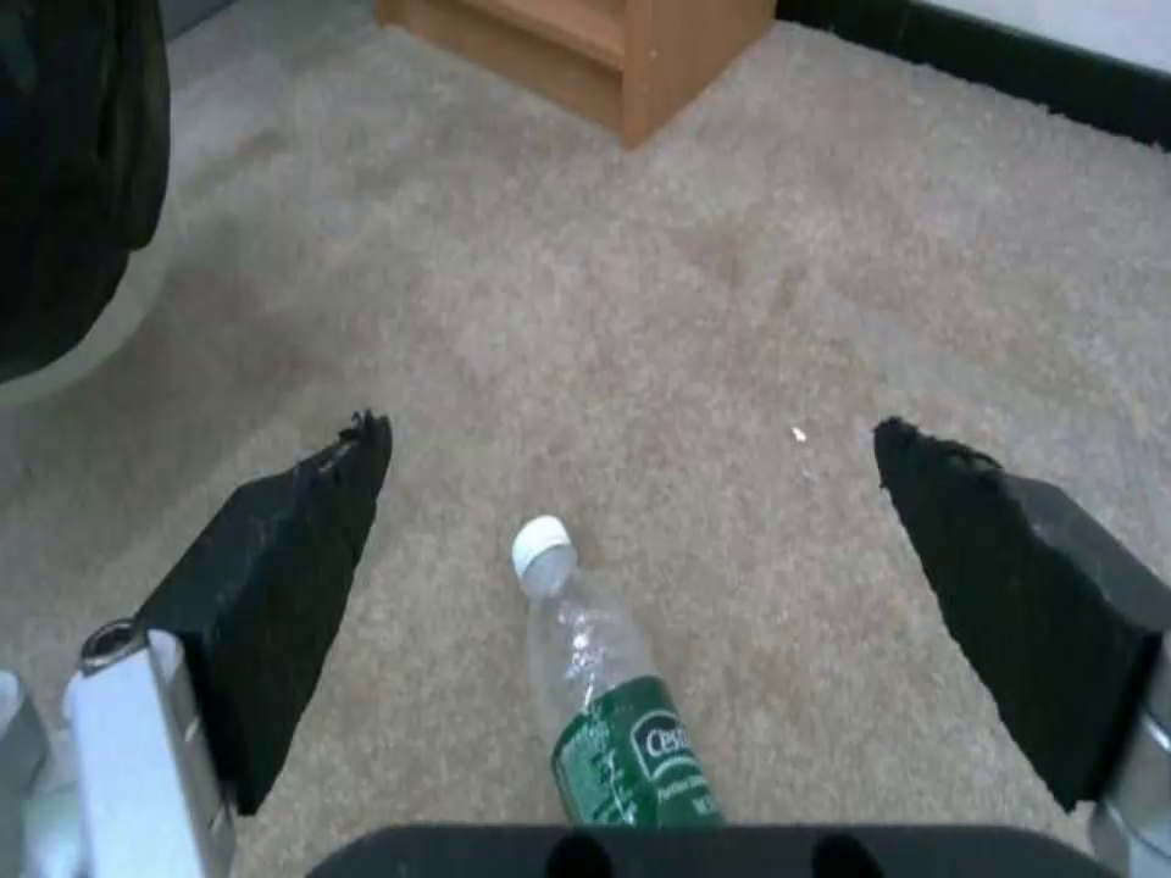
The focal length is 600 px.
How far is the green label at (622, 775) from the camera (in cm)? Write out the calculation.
Physical size ~ 5.6 cm
Opposite edges: (562, 801), (690, 747)
Size in the image = sqrt((690 - 562)**2 + (801 - 747)**2) = 139 px
Depth = focal length * physical size / size in the image = 600 * 5.6 / 139 = 24.2 cm
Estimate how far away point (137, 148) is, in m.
0.215
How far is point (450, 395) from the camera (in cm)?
41.4
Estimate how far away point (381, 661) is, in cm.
31.5
